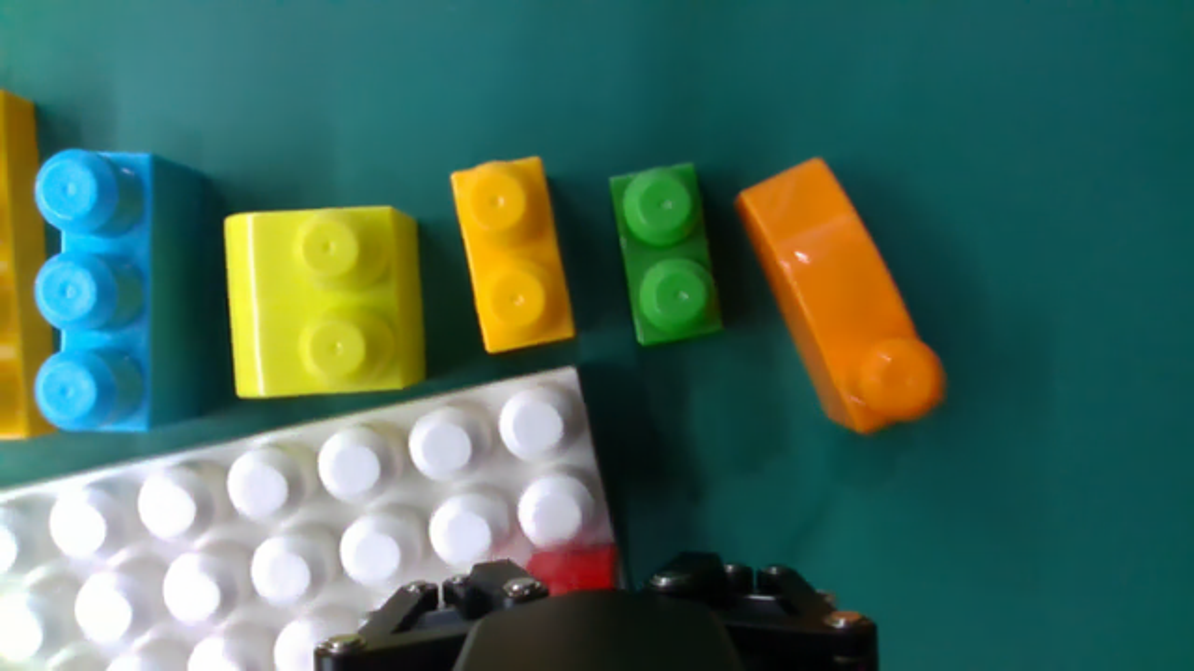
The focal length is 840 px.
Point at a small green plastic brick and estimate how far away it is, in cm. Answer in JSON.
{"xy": [657, 194], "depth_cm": 28.8}
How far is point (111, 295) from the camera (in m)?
0.277
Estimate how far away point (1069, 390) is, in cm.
32.9
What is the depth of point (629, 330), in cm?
32.8
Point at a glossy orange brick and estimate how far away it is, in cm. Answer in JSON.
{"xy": [877, 373], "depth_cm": 27.5}
